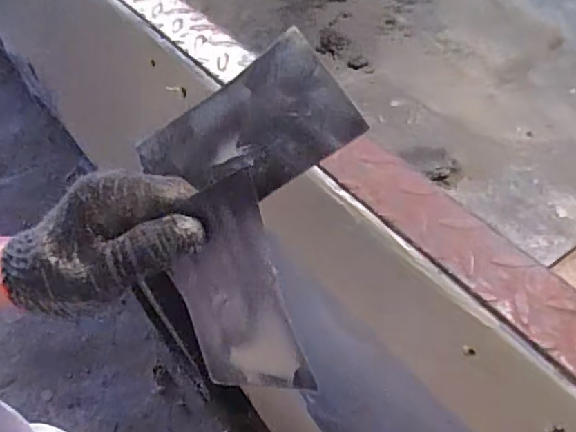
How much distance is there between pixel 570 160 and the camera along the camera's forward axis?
1002 millimetres

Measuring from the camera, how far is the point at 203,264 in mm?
292

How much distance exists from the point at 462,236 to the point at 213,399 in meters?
1.158

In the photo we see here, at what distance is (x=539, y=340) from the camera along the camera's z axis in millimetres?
307

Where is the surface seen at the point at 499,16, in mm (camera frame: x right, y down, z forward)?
(474, -448, 1204)

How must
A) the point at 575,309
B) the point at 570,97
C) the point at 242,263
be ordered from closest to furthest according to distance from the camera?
the point at 242,263, the point at 575,309, the point at 570,97

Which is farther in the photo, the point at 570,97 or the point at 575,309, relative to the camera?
the point at 570,97

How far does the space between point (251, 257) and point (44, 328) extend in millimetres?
1255

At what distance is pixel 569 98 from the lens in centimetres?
106.8

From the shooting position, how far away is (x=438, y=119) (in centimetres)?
108.0

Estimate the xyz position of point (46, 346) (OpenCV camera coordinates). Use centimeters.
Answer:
(-60.7, 32.7, 135.2)

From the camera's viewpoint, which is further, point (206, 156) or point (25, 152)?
point (25, 152)

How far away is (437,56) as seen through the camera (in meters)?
1.179

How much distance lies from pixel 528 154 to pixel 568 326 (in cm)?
78.3

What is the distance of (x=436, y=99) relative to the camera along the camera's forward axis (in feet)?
3.624

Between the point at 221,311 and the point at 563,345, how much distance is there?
0.636 ft

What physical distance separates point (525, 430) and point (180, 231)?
0.230 meters

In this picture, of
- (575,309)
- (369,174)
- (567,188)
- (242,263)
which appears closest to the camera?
(242,263)

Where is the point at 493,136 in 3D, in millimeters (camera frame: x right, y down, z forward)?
(396, -153, 1037)

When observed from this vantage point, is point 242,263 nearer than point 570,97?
Yes

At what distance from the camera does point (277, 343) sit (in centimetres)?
29.8

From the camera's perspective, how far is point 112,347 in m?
1.375

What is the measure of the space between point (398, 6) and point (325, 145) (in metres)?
1.053
